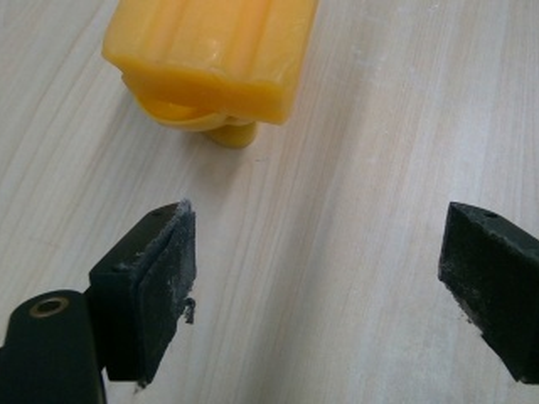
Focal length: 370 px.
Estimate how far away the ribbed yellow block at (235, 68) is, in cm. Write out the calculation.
True span ≈ 6.6 cm
Endpoints: (120, 68), (300, 68)
Span in pixels = 300 − 120 = 180 px
Distance = focal length × true span ÷ span in pixels = 370 × 6.6 ÷ 180 = 13.6 cm
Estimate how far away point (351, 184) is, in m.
0.206
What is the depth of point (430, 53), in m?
0.231
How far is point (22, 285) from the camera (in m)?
0.190
